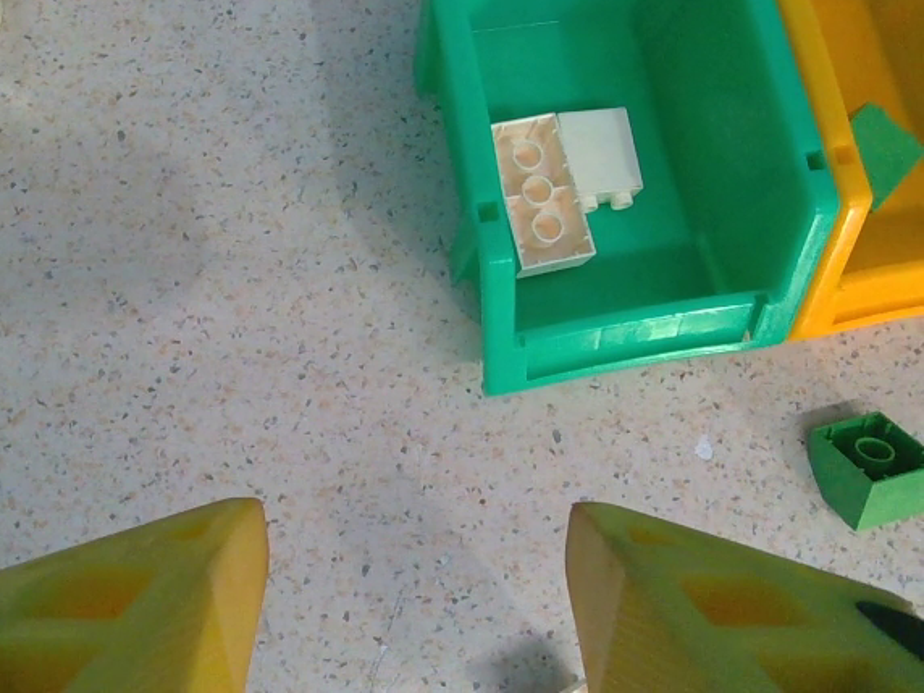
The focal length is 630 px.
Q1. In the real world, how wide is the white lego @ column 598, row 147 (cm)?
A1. 3.1cm

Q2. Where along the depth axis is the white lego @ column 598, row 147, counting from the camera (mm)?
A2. 269mm

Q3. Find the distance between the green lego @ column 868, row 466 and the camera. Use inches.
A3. 9.6in

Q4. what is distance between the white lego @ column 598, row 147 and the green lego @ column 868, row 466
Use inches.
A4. 6.5in

